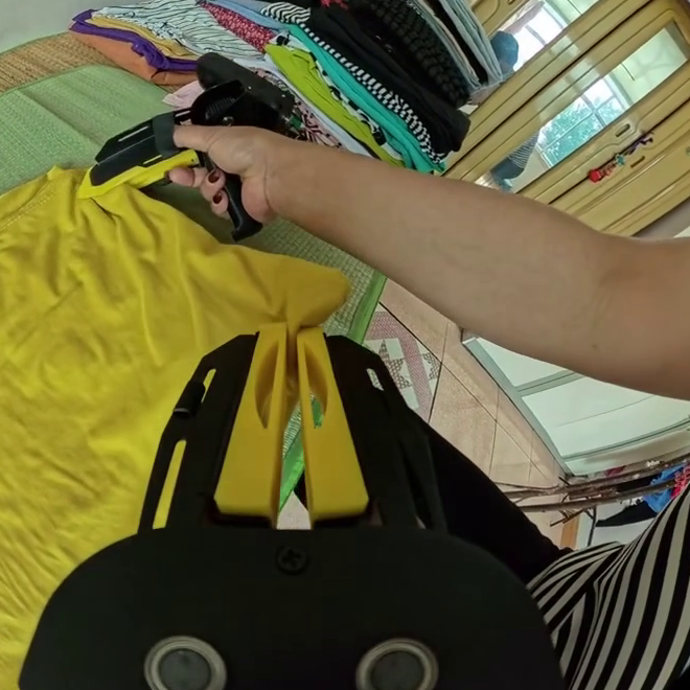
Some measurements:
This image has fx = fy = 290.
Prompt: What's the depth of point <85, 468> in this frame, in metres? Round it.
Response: 0.17 m

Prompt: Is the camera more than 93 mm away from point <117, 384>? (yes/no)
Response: yes

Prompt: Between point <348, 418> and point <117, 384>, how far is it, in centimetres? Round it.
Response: 24 cm

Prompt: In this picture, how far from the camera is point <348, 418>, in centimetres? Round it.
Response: 8 cm

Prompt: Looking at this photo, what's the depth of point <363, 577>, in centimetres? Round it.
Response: 5 cm

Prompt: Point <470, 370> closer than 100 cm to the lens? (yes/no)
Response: no

